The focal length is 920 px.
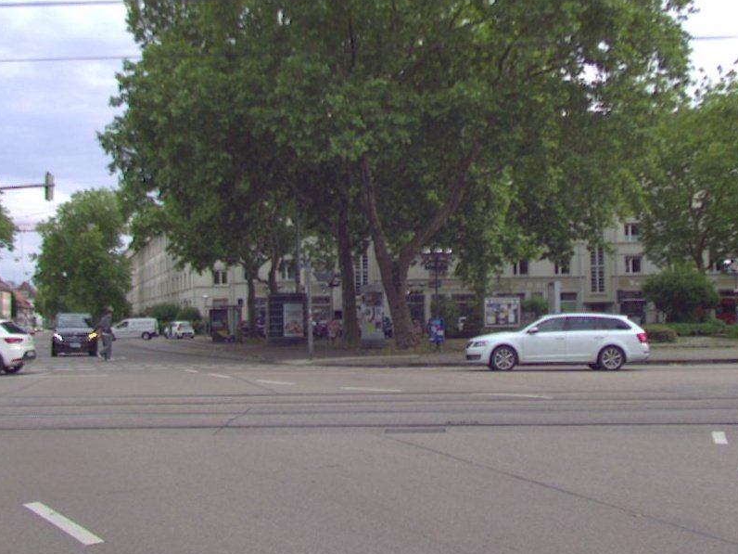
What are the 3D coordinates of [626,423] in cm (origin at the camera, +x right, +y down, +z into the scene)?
(311, 172, 1122)

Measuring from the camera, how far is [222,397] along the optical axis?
16.3m

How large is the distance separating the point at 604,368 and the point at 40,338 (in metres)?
14.1

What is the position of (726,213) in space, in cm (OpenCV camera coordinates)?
(2656, -455, 6946)

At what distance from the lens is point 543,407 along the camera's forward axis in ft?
42.8

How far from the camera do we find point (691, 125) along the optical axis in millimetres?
65958

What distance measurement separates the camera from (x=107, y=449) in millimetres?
9687

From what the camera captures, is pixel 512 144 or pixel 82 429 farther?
pixel 512 144

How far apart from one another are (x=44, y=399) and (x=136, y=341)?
2421 inches

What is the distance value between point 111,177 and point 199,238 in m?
22.5

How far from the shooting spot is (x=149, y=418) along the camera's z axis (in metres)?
12.7

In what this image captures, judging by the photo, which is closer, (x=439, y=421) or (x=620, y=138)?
(x=439, y=421)

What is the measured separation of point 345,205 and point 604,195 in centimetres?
1621

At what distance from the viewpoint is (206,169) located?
31.4 m

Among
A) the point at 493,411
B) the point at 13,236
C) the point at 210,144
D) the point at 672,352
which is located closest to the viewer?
the point at 493,411

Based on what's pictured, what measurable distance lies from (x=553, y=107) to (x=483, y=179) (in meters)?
7.34

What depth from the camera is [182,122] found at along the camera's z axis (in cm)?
3006

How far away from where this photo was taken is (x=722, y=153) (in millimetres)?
56711

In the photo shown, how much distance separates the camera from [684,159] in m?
61.2

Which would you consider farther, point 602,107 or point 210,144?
point 210,144

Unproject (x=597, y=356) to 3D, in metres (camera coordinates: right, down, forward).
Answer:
(5.69, 1.94, 23.09)

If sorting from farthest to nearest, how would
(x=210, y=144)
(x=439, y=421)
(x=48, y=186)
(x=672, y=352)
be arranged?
(x=210, y=144), (x=48, y=186), (x=672, y=352), (x=439, y=421)

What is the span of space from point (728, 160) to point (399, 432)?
53501 millimetres
